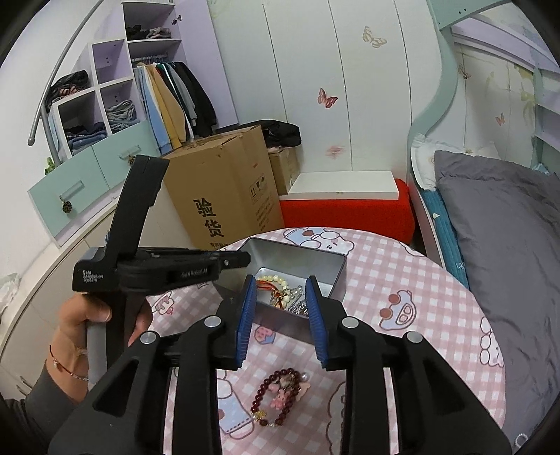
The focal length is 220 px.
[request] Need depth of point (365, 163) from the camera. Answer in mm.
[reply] About 1273 millimeters.
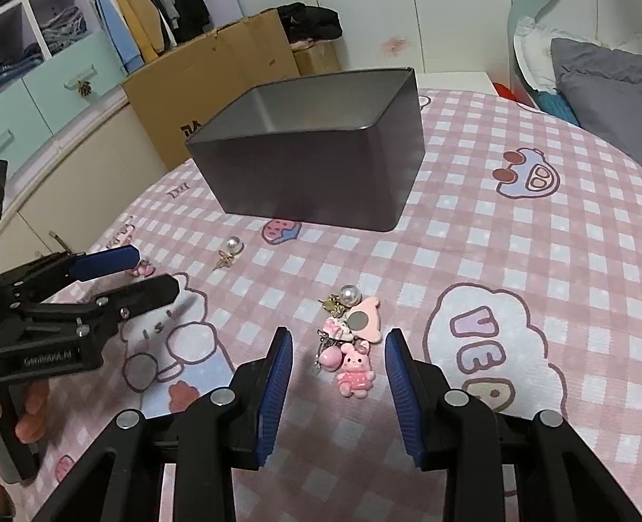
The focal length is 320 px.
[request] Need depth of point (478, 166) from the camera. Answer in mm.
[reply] About 200 millimeters.
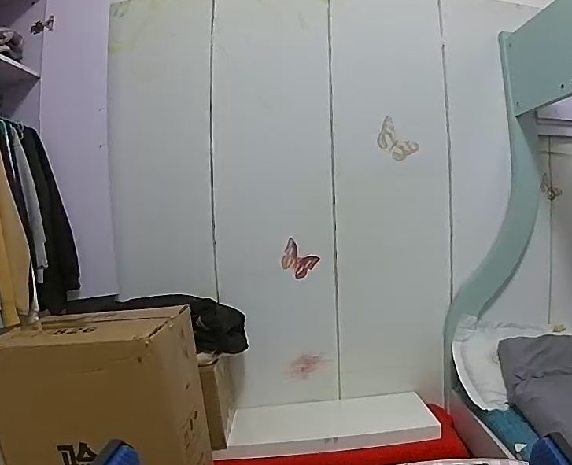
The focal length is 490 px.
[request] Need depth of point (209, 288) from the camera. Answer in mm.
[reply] About 1582 millimeters.
